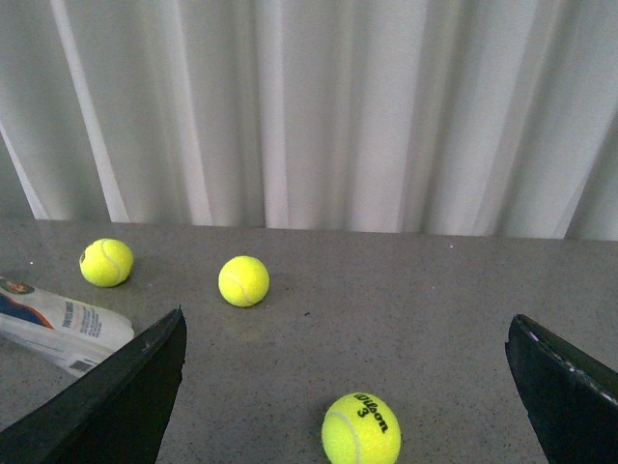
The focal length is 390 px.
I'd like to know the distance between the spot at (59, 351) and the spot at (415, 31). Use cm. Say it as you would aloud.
fifty-nine centimetres
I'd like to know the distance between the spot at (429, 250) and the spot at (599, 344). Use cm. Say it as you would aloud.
twenty-six centimetres
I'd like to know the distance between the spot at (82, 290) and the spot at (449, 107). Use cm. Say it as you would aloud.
sixty-two centimetres
